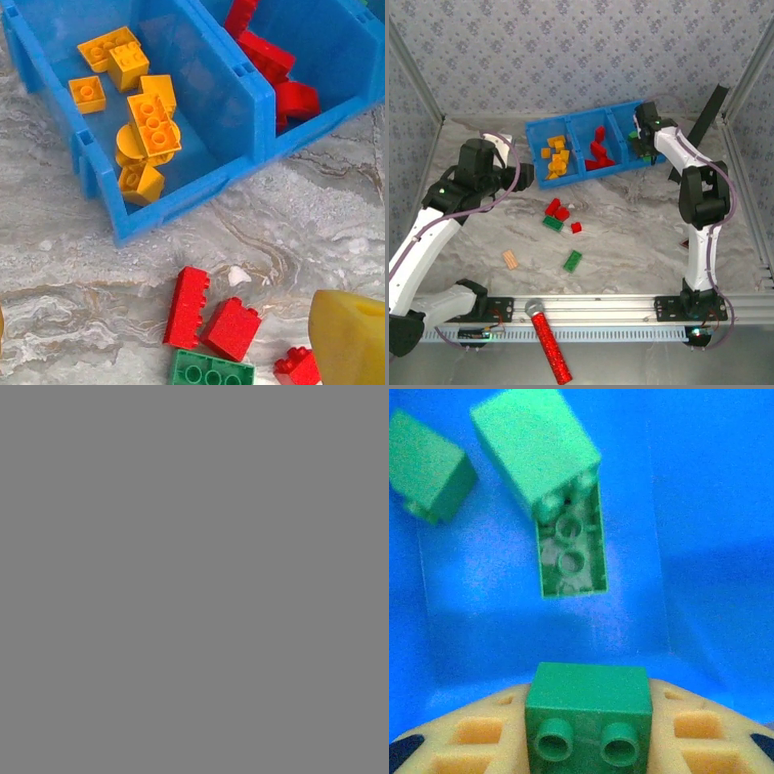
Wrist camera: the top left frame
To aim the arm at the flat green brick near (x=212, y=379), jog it 0.048m right and 0.223m down.
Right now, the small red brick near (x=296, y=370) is 0.282m from the gripper tips.
